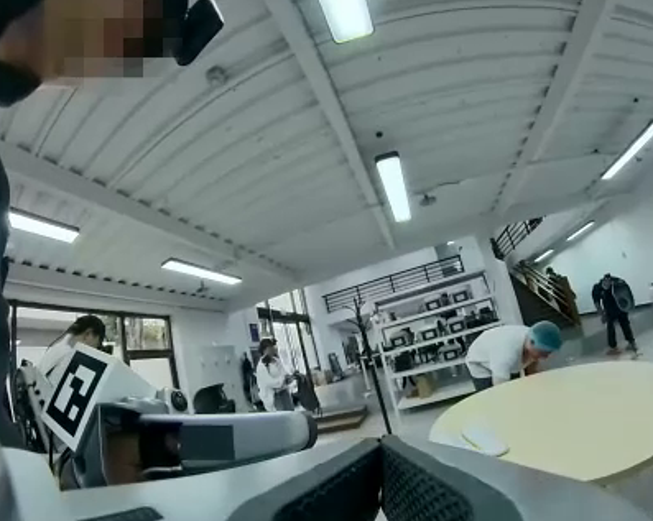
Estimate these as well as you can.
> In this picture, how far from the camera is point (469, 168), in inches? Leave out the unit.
112.8
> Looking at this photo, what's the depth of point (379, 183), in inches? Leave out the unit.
119.6
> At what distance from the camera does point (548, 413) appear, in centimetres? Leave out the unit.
55.5
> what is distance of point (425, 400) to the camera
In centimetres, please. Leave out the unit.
313.1
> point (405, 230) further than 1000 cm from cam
No
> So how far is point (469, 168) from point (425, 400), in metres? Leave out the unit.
3.387
